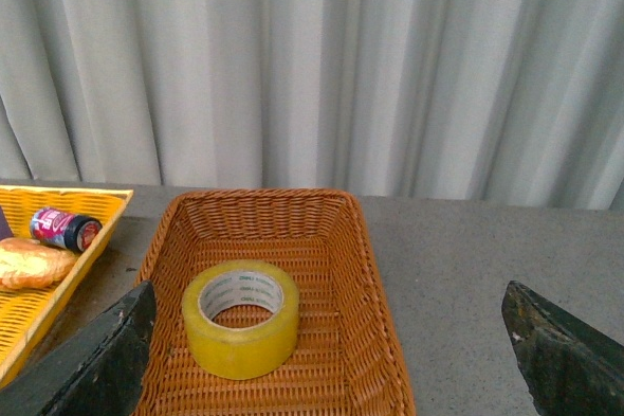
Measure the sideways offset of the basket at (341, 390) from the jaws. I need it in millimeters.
Roughly 41 mm to the right for the basket at (341, 390).
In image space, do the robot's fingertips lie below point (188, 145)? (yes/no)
Yes.
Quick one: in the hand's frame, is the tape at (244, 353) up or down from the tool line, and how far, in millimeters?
In gripper coordinates, the vertical correction needed to align with the tape at (244, 353) is 226 mm down.
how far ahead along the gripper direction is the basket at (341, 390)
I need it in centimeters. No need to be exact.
Around 16 cm forward.
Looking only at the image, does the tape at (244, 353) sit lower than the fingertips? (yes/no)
Yes.
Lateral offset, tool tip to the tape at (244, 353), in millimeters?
44 mm to the left, more or less.
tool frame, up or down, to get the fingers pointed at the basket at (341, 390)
To aim directly at the basket at (341, 390), the end effector must shift, in its own frame, down.
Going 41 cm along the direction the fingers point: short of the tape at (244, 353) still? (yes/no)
No
